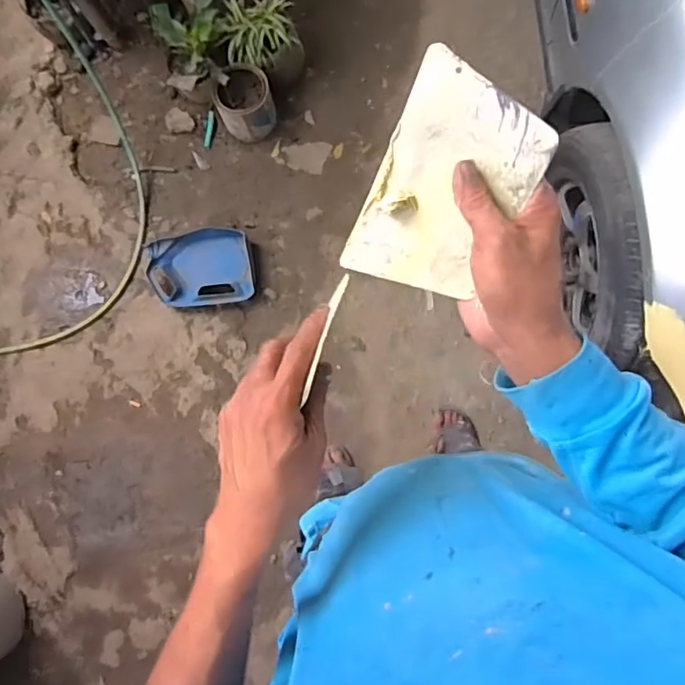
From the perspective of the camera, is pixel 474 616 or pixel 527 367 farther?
pixel 527 367

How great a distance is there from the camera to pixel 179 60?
147.3cm

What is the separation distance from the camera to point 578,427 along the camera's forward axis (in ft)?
1.17

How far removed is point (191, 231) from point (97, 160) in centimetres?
39.2

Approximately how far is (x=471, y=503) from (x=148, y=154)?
5.297ft

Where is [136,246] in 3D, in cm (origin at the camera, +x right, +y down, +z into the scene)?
(-60.7, -28.3, 164.2)

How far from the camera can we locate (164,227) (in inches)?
65.77

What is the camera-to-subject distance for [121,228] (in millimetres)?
1673

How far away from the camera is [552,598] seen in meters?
0.31

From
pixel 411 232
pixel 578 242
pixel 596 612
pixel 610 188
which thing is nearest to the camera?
pixel 596 612

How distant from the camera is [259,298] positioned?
161.5 cm

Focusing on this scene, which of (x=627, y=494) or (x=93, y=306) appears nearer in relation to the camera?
(x=627, y=494)

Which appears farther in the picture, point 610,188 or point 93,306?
point 93,306

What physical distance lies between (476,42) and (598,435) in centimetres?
168.4

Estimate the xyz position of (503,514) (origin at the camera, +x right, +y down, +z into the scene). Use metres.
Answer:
(0.116, 0.124, 0.399)

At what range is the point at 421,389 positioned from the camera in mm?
1555

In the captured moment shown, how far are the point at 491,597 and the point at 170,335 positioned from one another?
141.0 cm

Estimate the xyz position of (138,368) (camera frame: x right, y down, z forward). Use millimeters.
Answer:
(-587, 76, 1599)

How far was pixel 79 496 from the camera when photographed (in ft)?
5.27

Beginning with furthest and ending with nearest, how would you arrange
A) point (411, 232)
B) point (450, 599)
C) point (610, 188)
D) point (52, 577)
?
1. point (52, 577)
2. point (610, 188)
3. point (411, 232)
4. point (450, 599)

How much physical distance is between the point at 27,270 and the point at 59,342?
0.25 metres

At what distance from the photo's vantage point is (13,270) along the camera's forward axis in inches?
66.22

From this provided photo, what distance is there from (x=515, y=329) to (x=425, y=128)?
13.9cm
